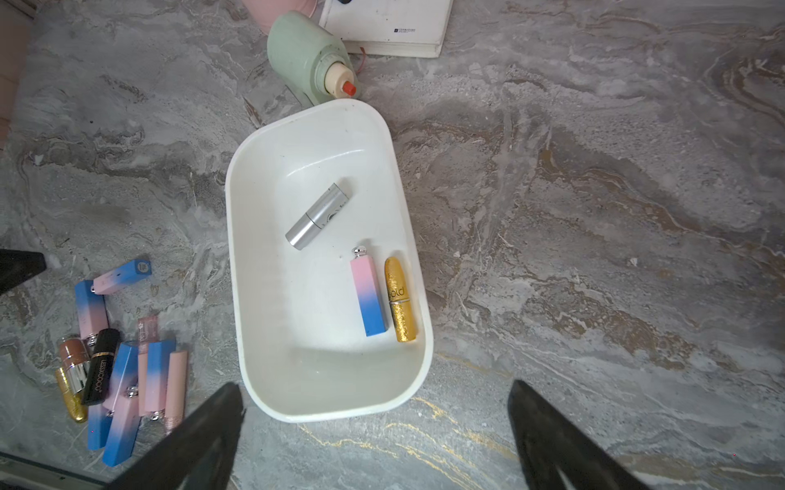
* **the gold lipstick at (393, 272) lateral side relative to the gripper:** right
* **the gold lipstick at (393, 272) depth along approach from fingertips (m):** 0.158
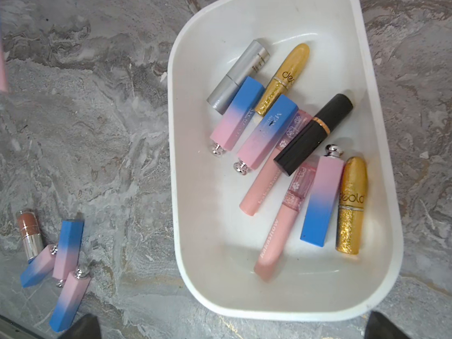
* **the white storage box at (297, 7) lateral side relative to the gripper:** right
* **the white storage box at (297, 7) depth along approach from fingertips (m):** 0.222
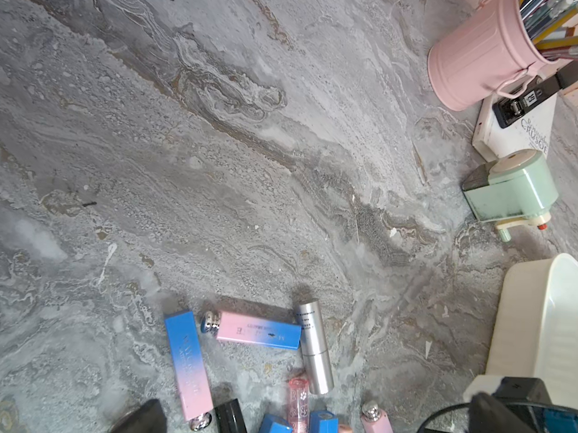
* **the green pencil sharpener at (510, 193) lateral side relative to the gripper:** right
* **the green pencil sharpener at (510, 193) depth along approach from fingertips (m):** 0.273
